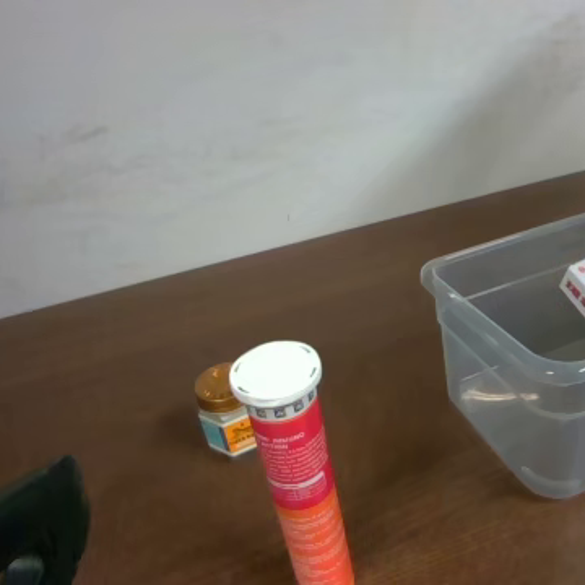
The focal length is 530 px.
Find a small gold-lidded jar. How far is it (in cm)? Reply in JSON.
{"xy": [223, 413], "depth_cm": 33.2}
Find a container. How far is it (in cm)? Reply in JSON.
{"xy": [548, 390], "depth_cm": 24.3}
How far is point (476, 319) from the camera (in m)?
0.271
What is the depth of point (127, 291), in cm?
59.7
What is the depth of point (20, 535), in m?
0.076
